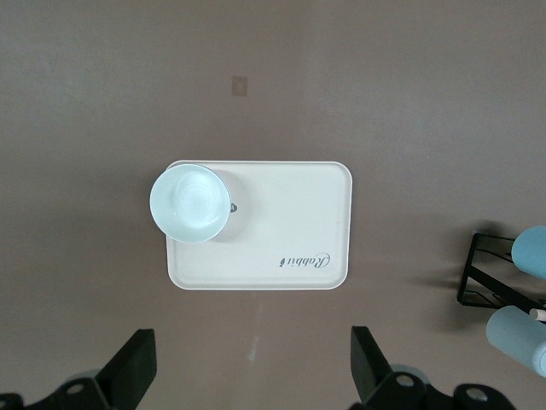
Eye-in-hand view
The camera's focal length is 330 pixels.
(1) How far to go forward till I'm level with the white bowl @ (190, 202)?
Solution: 37.1cm
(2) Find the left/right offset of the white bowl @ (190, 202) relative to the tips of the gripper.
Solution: Left by 12.7cm
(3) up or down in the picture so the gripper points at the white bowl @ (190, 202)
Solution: Up
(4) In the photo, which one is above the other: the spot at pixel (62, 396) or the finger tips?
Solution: The finger tips
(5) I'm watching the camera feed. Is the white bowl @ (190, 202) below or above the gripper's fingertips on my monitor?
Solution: Above
